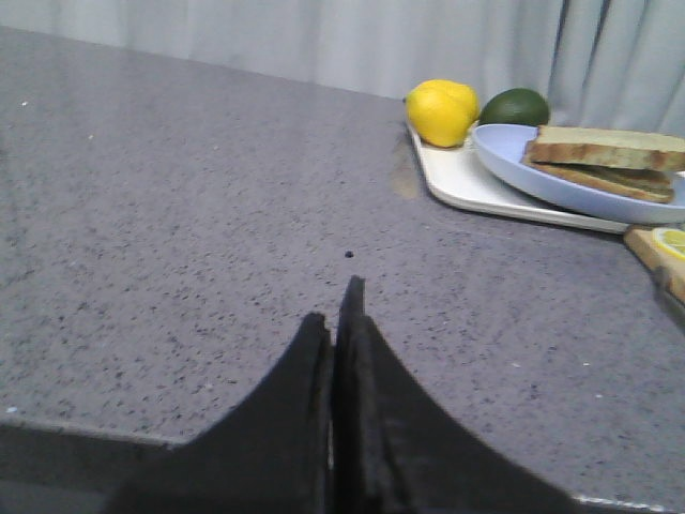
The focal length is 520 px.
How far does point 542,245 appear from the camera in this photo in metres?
0.42

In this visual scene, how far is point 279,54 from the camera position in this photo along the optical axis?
2.444 feet

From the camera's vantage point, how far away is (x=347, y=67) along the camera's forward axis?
757 mm

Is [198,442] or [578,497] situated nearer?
[198,442]

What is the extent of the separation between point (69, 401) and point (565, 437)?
22.1cm

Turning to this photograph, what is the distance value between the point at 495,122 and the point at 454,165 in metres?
0.12

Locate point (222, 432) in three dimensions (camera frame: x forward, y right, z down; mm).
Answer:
(69, -16, 26)

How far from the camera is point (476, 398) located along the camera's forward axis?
0.852 feet

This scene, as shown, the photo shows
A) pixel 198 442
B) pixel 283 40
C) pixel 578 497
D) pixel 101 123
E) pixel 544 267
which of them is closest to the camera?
pixel 198 442

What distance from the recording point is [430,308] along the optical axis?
0.32 m

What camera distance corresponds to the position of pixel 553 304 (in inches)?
13.70

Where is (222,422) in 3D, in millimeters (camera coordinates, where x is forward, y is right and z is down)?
(73, -17, 26)

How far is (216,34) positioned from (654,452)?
2.268 feet

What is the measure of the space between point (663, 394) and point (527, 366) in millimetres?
75

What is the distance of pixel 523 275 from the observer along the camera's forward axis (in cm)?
37.5

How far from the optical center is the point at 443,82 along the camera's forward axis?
621 millimetres

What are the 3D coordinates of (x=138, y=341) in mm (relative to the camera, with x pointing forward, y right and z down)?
(255, -99, 52)

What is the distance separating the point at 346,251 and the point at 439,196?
0.433 feet

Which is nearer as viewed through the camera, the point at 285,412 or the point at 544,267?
the point at 285,412

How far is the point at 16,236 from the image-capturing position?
0.31m

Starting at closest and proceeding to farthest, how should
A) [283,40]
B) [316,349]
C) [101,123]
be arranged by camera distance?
[316,349] → [101,123] → [283,40]

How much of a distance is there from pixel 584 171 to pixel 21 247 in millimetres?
461

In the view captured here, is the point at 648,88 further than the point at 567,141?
Yes
